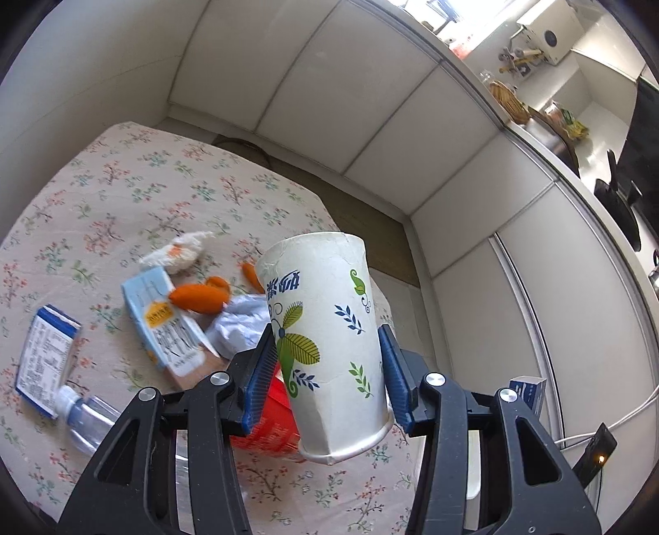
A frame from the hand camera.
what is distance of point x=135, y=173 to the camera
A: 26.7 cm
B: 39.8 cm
A: 26.7 cm

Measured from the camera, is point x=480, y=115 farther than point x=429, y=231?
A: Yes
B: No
B: No

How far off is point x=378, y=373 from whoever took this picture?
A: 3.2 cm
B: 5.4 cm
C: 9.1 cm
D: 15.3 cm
C: 9.1 cm

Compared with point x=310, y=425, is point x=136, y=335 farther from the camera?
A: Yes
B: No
A: Yes

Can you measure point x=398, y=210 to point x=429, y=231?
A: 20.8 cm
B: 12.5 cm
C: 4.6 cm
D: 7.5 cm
A: 20.8 cm

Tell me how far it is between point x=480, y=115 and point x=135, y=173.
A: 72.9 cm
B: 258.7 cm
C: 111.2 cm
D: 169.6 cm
C: 111.2 cm

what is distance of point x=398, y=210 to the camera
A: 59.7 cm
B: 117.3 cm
B: 117.3 cm

